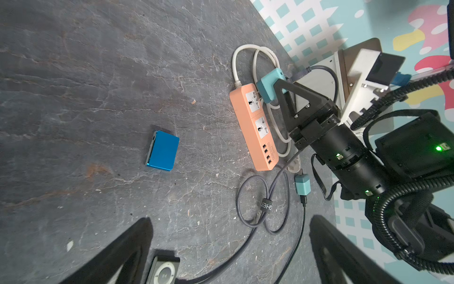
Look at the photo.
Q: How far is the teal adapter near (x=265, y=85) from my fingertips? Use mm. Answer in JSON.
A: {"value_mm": 229}
